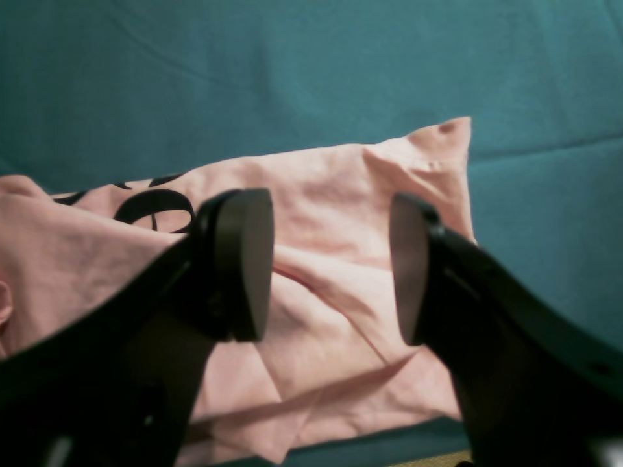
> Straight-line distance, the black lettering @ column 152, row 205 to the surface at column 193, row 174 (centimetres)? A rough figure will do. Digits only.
3
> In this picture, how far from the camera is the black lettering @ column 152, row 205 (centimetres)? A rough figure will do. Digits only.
21
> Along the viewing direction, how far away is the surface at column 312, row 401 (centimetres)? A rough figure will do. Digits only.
19
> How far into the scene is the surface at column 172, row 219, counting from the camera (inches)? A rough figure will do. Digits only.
8
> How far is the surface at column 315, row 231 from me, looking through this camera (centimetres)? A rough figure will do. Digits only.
20
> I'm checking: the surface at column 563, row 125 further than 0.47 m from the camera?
no
